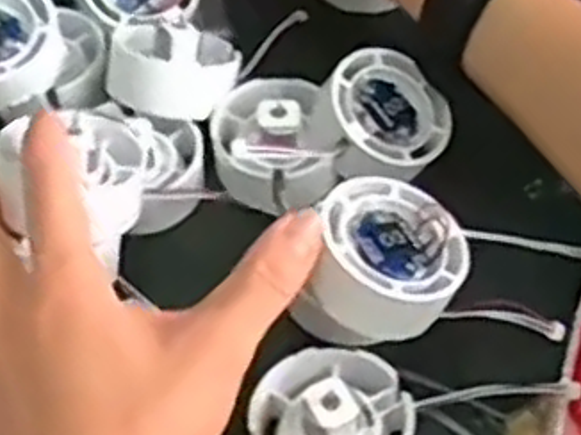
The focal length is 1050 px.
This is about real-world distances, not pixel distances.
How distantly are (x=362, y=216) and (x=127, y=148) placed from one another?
0.10 metres

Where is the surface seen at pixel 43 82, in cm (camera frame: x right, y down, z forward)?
(-10.0, -5.5, 43.7)

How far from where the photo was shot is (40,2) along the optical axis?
1.461ft

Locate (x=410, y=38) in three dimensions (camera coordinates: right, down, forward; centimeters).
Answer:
(5.8, -8.7, 50.6)

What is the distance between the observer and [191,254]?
45.0cm

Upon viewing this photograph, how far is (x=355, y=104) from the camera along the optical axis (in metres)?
0.43

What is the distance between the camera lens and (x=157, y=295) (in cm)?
45.2

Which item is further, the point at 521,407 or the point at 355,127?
the point at 355,127

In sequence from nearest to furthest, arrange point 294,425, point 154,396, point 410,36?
point 154,396, point 294,425, point 410,36

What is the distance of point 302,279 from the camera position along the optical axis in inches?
13.36

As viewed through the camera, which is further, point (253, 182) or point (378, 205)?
point (253, 182)

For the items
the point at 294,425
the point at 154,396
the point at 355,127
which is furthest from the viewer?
the point at 355,127

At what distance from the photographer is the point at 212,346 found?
1.069 feet

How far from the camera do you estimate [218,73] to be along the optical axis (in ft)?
1.48

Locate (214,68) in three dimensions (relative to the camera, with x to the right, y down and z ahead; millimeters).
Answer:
(-32, -63, 450)

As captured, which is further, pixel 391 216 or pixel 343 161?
pixel 343 161

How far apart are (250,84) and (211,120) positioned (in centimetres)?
2.5

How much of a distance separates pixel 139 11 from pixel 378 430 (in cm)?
22.6

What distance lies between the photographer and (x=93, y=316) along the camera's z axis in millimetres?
326

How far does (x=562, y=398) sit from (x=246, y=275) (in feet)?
0.41

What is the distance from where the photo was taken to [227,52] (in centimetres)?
46.3

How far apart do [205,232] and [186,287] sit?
25mm
